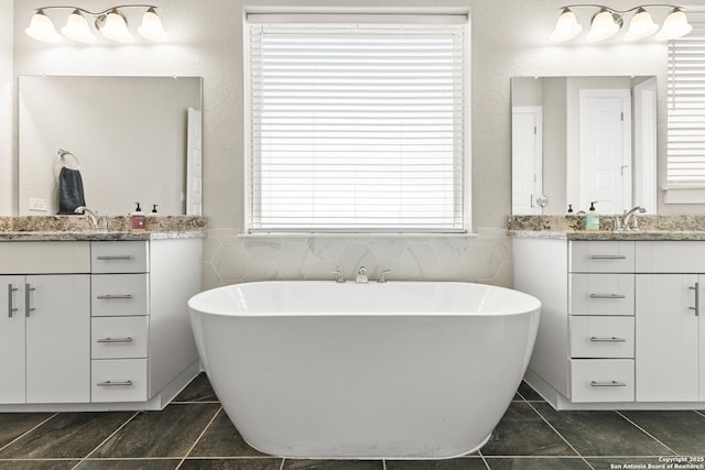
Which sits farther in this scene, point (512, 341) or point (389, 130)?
point (389, 130)

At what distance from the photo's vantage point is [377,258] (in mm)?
2295

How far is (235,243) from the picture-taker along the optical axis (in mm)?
2309

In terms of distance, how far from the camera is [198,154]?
90.6 inches

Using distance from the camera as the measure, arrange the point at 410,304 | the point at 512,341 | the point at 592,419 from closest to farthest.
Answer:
the point at 512,341, the point at 592,419, the point at 410,304

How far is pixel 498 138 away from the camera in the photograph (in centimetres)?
231

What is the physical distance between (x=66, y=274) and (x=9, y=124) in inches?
50.0

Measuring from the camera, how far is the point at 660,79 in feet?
7.53

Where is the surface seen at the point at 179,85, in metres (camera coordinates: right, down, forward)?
(-1.10, -0.95, 2.29)

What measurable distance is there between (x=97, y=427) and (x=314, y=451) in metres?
1.03

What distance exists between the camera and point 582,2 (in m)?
2.30

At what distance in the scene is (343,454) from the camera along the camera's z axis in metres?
1.43

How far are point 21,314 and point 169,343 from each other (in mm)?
661

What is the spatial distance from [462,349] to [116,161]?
2.28 m

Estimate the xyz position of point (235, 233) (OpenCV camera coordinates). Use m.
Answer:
(-0.75, -0.01, 2.32)

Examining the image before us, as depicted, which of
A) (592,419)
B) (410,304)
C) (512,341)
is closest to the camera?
(512,341)

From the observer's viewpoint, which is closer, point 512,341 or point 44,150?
point 512,341

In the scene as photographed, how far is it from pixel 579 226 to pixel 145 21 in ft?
9.58

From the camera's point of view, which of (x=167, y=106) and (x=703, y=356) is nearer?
(x=703, y=356)

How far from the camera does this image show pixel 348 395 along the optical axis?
53.6 inches

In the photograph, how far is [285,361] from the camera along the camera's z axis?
134cm

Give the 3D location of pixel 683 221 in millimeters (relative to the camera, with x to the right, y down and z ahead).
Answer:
(2068, -83, 2264)

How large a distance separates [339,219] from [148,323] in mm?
1226
